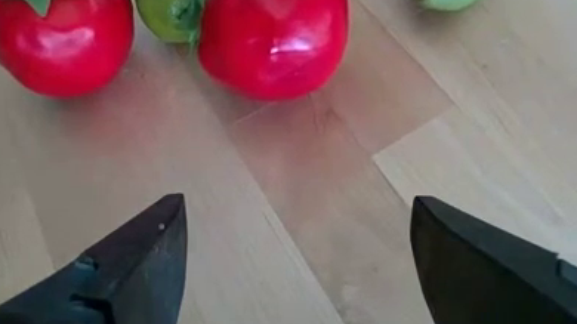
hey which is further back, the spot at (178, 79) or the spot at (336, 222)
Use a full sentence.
As for the spot at (178, 79) and the spot at (336, 222), the farther away is the spot at (178, 79).

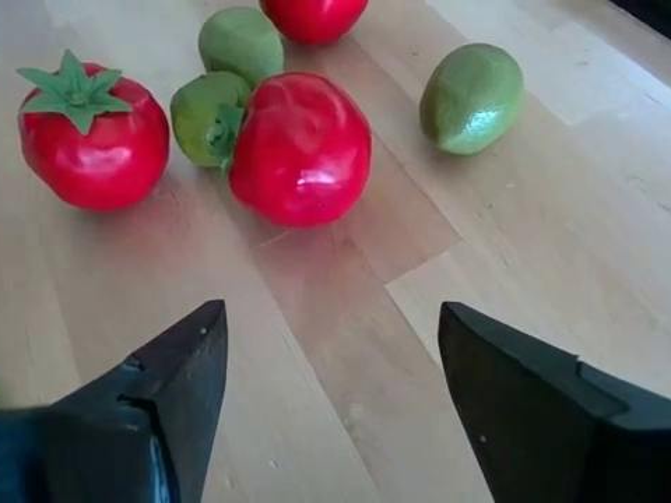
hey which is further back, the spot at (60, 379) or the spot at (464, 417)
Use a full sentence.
As for the spot at (60, 379) and the spot at (464, 417), the farther away is the spot at (60, 379).

